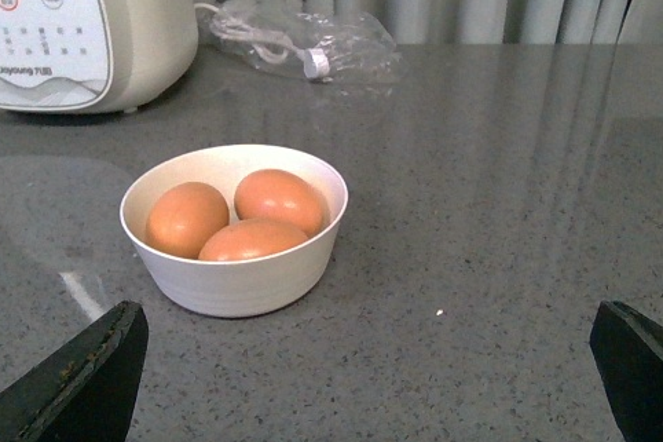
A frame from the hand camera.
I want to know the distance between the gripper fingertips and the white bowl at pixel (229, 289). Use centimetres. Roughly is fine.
16 centimetres
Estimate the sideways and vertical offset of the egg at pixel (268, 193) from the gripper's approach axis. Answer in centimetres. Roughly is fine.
left: 3 centimetres, down: 8 centimetres
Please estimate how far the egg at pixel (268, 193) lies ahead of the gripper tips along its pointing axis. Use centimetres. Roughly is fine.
18 centimetres
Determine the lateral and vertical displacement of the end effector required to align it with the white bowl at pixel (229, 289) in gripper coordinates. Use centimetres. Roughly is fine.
left: 5 centimetres, down: 9 centimetres
